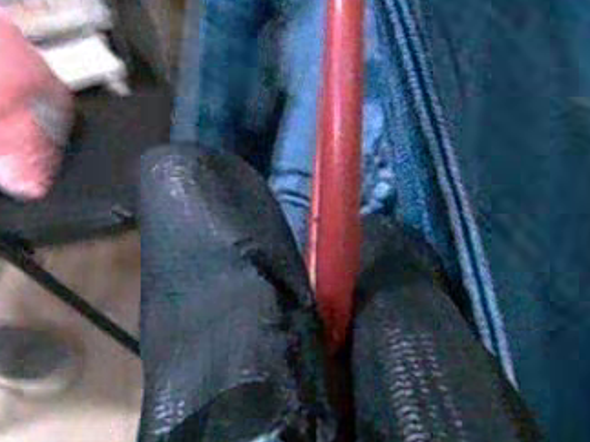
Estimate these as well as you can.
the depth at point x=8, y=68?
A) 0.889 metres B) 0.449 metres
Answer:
A
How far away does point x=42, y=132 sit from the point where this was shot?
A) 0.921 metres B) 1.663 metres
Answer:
A
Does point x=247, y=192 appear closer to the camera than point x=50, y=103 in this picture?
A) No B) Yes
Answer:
B
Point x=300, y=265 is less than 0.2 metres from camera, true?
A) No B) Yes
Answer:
B
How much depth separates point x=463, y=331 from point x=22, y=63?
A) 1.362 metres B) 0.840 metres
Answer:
B
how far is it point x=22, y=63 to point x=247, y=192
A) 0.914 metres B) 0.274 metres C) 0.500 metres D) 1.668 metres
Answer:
A
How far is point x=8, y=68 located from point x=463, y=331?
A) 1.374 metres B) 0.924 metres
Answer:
B
